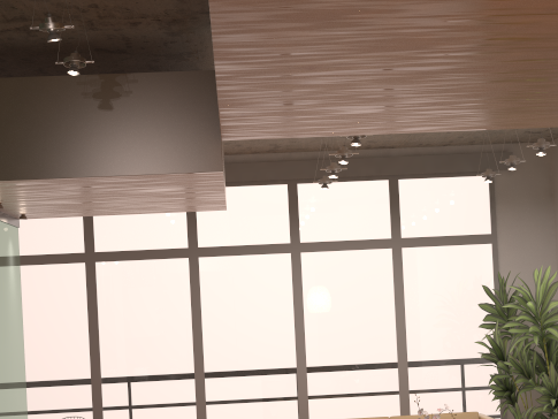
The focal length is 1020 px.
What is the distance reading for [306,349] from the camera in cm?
1007

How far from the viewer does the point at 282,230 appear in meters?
10.2

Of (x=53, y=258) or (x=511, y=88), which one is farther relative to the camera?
(x=53, y=258)

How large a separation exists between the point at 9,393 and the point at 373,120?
345 cm

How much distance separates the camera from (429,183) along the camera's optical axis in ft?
33.8

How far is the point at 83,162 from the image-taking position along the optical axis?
5.75m

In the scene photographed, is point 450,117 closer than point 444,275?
Yes

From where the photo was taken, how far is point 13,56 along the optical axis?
6142 millimetres

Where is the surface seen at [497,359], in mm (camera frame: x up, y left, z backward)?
(-1393, -2031, -9321)

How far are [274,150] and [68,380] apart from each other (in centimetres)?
305

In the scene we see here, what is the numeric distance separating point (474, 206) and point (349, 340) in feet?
6.08

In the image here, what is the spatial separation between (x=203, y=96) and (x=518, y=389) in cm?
501

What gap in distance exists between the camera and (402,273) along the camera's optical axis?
1018cm

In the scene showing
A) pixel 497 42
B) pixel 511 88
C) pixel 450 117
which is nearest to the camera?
pixel 497 42

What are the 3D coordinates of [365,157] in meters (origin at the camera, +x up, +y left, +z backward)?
(0.52, -0.87, -10.29)

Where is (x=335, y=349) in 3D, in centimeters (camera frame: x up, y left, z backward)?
(-140, -56, -1008)

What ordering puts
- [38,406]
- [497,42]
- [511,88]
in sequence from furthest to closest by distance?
1. [38,406]
2. [511,88]
3. [497,42]

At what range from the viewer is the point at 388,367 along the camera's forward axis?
397 inches

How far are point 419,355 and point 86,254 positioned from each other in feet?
11.4

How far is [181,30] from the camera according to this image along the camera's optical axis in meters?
5.75

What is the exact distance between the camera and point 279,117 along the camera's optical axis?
5.20m

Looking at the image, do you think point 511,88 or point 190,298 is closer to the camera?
point 511,88

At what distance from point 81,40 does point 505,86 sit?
247cm
